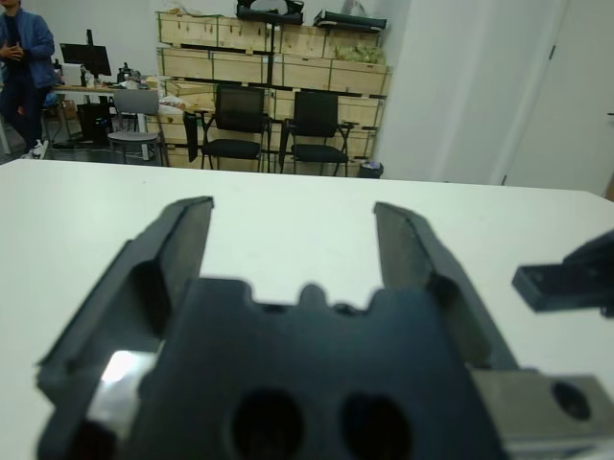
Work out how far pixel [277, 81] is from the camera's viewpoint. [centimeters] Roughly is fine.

Close to 258 centimeters.

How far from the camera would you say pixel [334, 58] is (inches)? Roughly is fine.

Approximately 102 inches.

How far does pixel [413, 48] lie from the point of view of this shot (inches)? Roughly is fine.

Its depth is about 91 inches.

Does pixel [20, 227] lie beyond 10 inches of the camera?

Yes

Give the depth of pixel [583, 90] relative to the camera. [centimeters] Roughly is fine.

202 centimeters from the camera.

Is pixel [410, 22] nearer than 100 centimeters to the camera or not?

No

